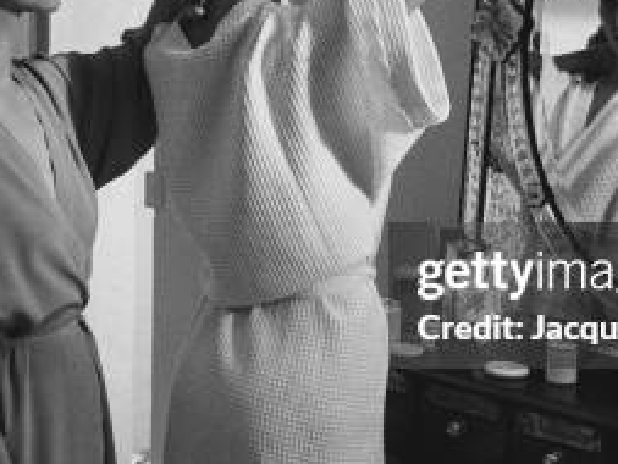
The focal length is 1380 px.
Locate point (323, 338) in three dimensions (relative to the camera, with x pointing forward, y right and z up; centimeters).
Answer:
(173, 2, -13)

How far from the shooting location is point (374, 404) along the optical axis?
1778 mm

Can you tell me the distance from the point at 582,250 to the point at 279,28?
1.23m

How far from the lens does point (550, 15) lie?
2.78 meters

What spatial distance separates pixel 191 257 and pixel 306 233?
7.07 ft

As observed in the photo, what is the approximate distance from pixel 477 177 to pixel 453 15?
39cm

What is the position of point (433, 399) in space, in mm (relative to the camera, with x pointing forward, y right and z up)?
(2677, 236, -317)

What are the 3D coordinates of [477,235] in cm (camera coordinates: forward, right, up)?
(292, 35, -1)

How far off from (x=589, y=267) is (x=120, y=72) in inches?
42.6

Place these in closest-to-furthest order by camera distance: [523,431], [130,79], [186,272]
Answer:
[130,79] → [523,431] → [186,272]

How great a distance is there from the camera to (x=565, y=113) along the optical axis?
275cm

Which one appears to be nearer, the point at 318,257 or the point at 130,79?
the point at 318,257

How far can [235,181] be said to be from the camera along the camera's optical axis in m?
1.71

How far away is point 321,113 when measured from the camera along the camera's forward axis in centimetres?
167

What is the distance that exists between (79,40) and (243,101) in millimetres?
2846

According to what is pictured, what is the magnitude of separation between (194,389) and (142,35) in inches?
22.8

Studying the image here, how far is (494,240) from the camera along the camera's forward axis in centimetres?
289

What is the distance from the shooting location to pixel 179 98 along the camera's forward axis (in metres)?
1.81

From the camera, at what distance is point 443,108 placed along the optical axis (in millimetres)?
1628

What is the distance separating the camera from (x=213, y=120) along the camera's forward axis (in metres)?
1.75

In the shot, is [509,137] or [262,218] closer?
[262,218]

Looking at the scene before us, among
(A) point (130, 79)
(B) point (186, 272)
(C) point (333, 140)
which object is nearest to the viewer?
(C) point (333, 140)

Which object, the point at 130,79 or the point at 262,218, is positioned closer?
the point at 262,218
